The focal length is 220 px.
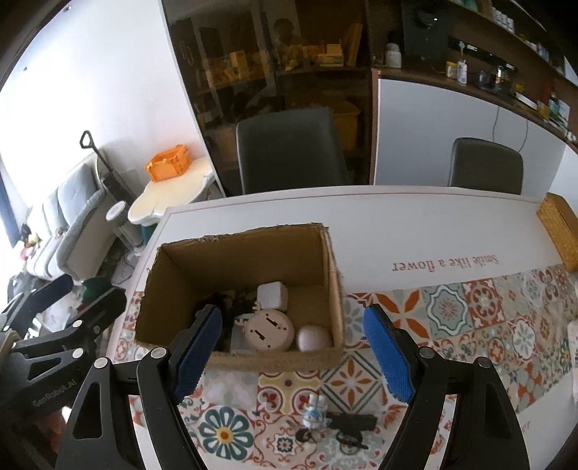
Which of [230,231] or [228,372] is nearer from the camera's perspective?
[228,372]

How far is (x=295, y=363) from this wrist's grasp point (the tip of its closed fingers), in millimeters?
118

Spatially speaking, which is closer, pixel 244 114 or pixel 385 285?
pixel 385 285

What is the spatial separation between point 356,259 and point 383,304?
0.10 m

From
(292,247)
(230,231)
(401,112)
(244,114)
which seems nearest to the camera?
(292,247)

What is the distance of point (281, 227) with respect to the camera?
10.43 inches

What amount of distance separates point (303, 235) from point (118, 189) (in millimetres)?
1806

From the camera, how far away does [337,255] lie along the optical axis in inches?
16.48

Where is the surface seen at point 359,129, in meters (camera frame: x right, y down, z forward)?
(0.340, -0.608, 0.982)

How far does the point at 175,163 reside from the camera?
1213 millimetres

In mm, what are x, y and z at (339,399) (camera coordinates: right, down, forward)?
(66, 213, 258)

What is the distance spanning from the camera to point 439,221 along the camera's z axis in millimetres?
432

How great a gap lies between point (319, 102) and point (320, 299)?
1.01 m

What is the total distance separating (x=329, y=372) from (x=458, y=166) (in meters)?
0.61

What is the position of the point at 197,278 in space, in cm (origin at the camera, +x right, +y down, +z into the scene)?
(-15.8, 4.9, 34.4)

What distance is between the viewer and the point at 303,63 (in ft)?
2.45

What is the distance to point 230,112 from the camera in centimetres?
94.4

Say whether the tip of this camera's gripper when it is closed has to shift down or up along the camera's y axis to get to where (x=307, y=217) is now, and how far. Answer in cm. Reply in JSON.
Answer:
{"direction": "up", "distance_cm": 10.6}

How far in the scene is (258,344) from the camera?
28.4 cm

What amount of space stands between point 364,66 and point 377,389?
1.08 m

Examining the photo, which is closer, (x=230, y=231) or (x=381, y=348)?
(x=381, y=348)

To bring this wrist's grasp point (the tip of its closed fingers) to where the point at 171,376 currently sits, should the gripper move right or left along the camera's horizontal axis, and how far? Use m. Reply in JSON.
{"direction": "left", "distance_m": 0.041}

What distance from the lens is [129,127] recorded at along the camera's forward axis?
1.16 m

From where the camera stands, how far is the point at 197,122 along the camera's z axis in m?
0.90

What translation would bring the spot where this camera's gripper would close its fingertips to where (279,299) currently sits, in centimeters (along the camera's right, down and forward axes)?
(-2.1, 3.9, 19.7)

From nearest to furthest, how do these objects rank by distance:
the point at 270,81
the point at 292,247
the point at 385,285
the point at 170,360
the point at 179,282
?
the point at 170,360, the point at 292,247, the point at 179,282, the point at 385,285, the point at 270,81

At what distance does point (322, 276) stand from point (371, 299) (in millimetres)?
94
